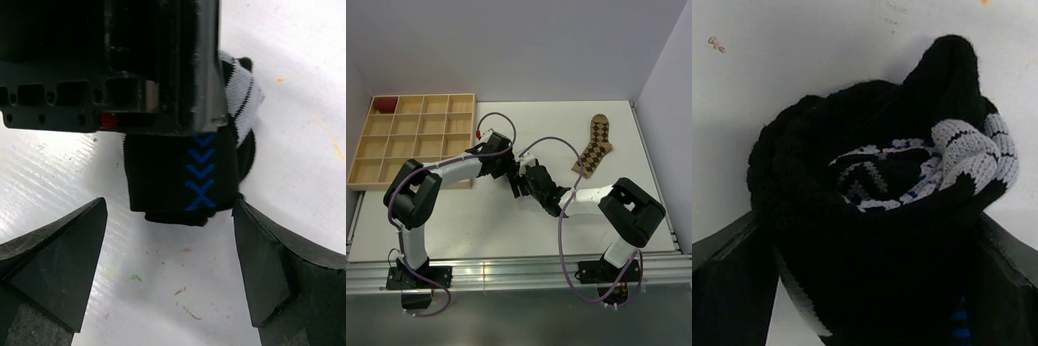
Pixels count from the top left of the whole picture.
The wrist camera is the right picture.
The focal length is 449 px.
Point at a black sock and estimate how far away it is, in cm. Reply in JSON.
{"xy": [868, 258], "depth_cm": 11.5}
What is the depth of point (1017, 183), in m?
0.229
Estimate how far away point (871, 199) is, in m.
0.130
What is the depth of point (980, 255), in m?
0.115
